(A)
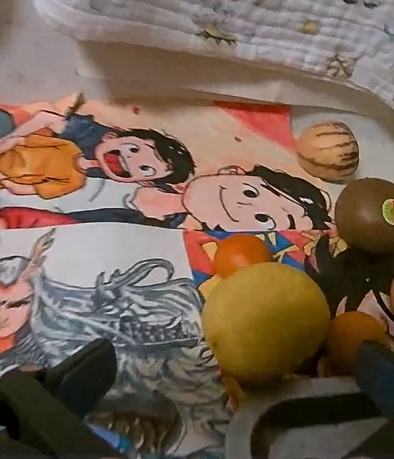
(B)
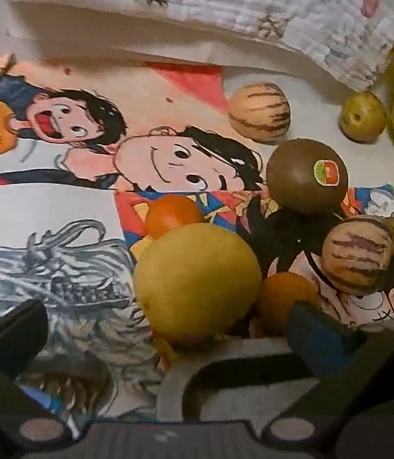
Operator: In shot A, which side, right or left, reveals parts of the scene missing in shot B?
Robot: left
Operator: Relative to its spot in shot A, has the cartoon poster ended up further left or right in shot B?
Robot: left
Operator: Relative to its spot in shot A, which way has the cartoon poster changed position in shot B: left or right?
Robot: left
